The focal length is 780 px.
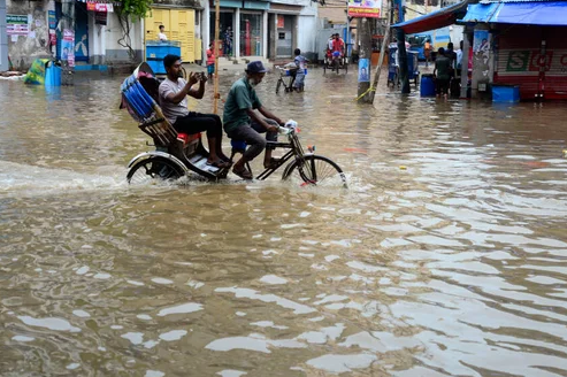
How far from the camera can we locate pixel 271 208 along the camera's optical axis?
8035mm

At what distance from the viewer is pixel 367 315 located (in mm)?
4941

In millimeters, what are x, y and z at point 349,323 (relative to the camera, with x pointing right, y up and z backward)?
(401, -826, -4801)

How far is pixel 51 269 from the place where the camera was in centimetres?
587

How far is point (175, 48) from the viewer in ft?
110

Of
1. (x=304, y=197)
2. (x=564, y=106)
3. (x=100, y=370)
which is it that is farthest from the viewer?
(x=564, y=106)

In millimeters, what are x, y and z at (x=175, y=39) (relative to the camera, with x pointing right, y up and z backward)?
(-5384, 7422, -39159)

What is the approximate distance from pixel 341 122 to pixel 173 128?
26.7 ft

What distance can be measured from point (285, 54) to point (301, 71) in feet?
83.2

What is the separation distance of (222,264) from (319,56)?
46.9m

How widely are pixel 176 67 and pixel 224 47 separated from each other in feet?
116

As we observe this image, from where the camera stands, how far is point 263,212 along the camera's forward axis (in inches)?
310

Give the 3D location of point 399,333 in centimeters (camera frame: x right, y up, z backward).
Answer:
(69, -86, -464)

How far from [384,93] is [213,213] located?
754 inches

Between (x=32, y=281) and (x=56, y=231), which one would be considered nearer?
(x=32, y=281)

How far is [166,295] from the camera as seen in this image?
208 inches

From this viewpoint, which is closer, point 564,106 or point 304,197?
point 304,197

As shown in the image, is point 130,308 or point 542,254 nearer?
point 130,308

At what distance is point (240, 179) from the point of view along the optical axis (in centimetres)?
952

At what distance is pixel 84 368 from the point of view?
4.15m

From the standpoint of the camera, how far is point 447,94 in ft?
81.6

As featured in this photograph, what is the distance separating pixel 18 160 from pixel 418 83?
20535 mm

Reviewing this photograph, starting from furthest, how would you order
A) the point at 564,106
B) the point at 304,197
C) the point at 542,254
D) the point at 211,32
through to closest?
1. the point at 211,32
2. the point at 564,106
3. the point at 304,197
4. the point at 542,254
